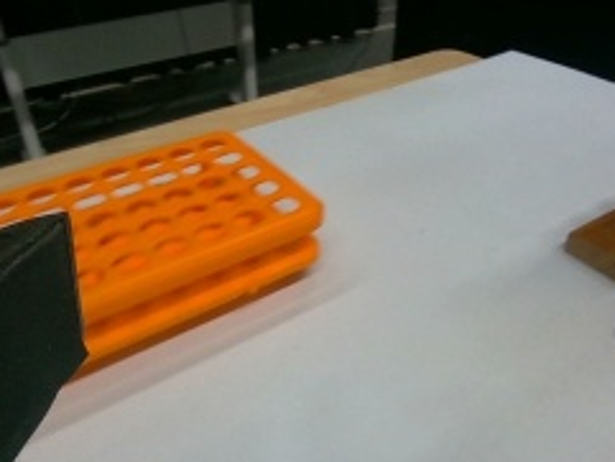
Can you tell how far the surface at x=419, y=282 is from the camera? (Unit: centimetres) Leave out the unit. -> 33
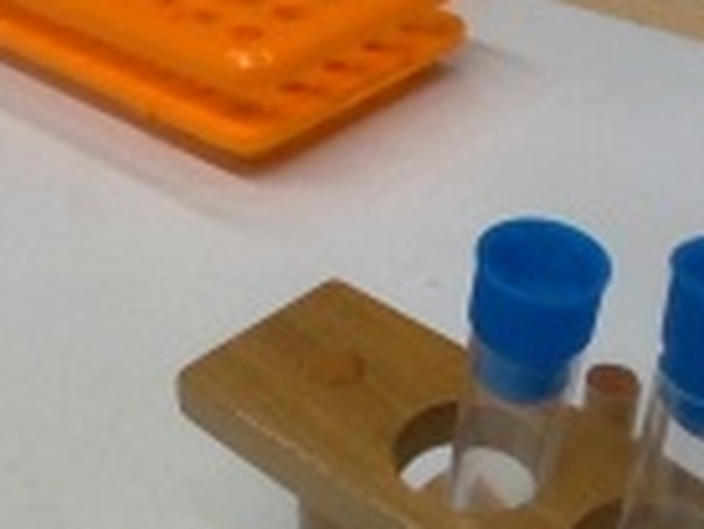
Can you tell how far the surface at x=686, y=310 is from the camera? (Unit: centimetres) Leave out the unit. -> 12
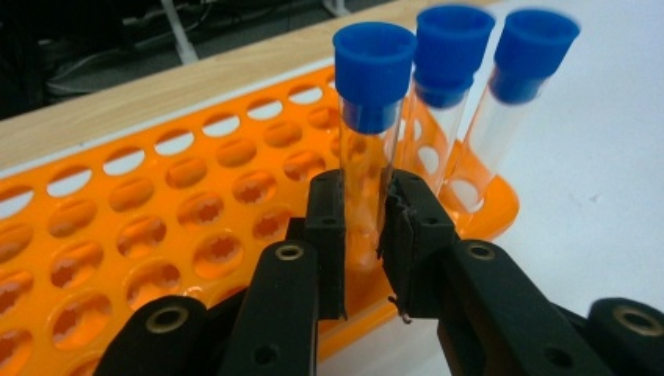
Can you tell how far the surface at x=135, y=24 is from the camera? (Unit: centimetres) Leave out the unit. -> 173
